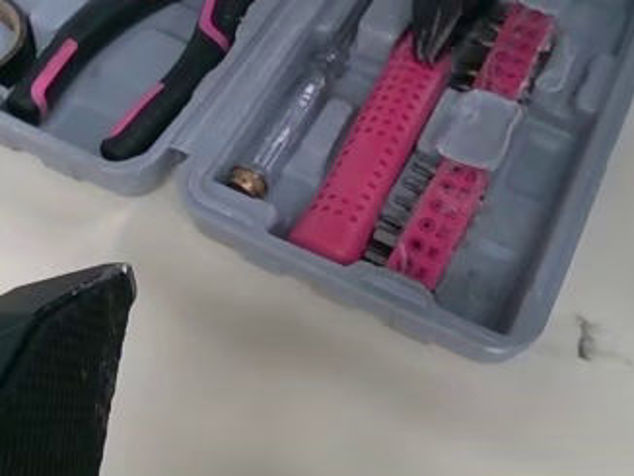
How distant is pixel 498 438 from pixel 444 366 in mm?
26

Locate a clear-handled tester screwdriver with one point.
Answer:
[306,96]

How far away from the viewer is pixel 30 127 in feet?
0.81

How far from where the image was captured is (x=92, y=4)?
0.894 ft

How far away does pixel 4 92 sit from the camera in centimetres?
26.0

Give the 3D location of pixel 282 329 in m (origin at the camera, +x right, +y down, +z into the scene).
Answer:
(-0.010, 0.028, 0.235)

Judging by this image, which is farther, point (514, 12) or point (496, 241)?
point (514, 12)

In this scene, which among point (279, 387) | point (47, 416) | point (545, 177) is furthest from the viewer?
point (545, 177)

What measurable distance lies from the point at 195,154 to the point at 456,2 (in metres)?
0.10

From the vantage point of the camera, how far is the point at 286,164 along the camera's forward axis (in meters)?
0.26

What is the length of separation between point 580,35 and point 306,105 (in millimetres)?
112

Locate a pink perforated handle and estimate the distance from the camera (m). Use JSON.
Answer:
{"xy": [374, 136], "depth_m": 0.249}

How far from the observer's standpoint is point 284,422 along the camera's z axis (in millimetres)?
221

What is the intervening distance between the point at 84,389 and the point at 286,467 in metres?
0.14

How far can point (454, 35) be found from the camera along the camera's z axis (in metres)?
0.26

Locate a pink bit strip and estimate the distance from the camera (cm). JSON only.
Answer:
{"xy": [440, 222], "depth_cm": 23.9}

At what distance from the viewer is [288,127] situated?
259mm

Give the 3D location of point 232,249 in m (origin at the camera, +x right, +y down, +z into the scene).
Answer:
(-0.027, 0.003, 0.245)

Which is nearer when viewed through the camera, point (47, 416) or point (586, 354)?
point (47, 416)

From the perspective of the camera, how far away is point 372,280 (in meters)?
0.23
